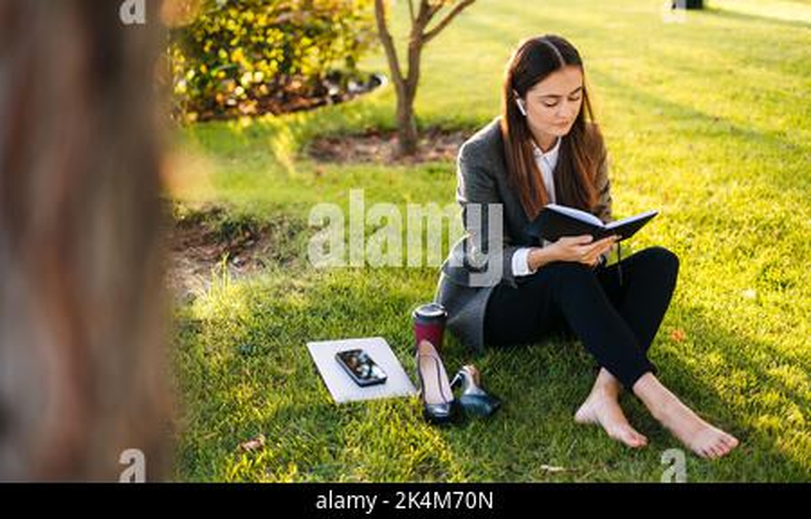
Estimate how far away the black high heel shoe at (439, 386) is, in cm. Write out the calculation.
Edge pixels: (426, 340), (443, 423)
Physical size across the line of sight ~ 31.2 cm
Apparent size = sqrt((443 - 426)**2 + (423 - 340)**2) = 85 px
Focal length ~ 960 px
Depth = focal length * physical size / apparent size = 960 * 31.2 / 85 = 352.4 cm
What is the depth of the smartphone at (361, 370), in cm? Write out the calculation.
Edge pixels: (344, 350), (376, 385)
Physical size across the line of sight ~ 18.4 cm
Apparent size = sqrt((376 - 344)**2 + (385 - 350)**2) = 47 px
Depth = focal length * physical size / apparent size = 960 * 18.4 / 47 = 375.8 cm
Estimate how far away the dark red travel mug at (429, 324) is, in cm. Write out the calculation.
Edge pixels: (438, 304), (438, 351)
Physical size across the line of sight ~ 18.5 cm
Apparent size = 351 - 304 = 47 px
Depth = focal length * physical size / apparent size = 960 * 18.5 / 47 = 377.9 cm
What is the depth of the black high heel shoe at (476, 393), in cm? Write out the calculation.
Edge pixels: (457, 371), (489, 415)
Physical size across the line of sight ~ 19.7 cm
Apparent size = sqrt((489 - 457)**2 + (415 - 371)**2) = 54 px
Depth = focal length * physical size / apparent size = 960 * 19.7 / 54 = 350.2 cm
